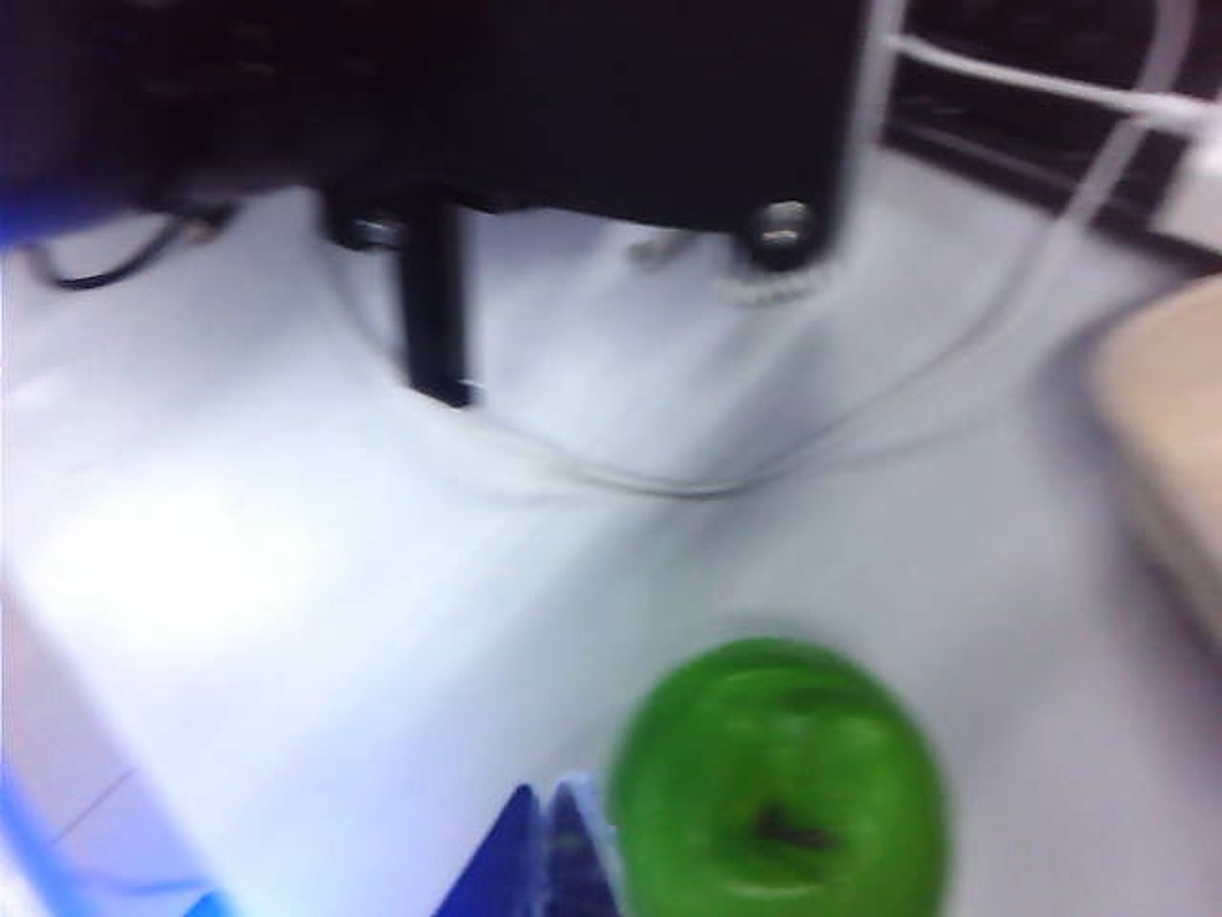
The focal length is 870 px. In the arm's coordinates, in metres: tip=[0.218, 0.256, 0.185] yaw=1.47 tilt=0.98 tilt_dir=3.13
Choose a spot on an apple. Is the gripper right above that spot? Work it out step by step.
Apple: pixel (774, 788)
Going straight down, the gripper lands at: (644, 823)
Error right in the image ≈ 0.027 m
Error up in the image ≈ 0.008 m
Image right, in the arm's axes = (cos(yaw), sin(yaw)) = (cos(1.47), sin(1.47)) = (0.101, 0.995)
Image up, in the arm's axes = (-sin(yaw), cos(yaw)) = (-0.995, 0.101)
Move = error right × image right + error up × image up = 0.027 × (0.101, 0.995) + 0.008 × (-0.995, 0.101) = (-0.005, 0.028) m
Target = tip + move = (0.218, 0.256) + (-0.005, 0.028) = (0.213, 0.284) m
Distance to move = √((-0.005)² + 0.028²) = 0.028 m
Lined up (within 0.02 m)? 0.028 ≥ 0.02, so no
